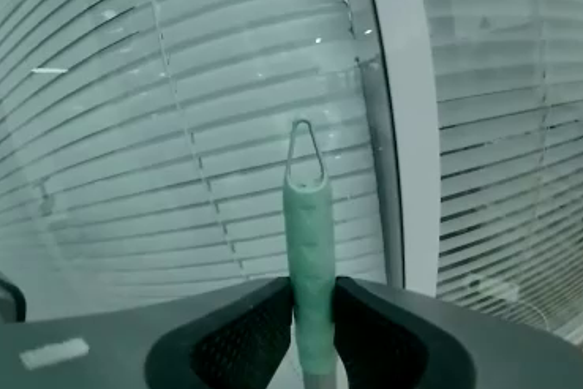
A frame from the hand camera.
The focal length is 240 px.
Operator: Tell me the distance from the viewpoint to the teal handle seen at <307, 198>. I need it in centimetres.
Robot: 9.9 cm.
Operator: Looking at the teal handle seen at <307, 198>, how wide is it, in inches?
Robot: 0.8 in.
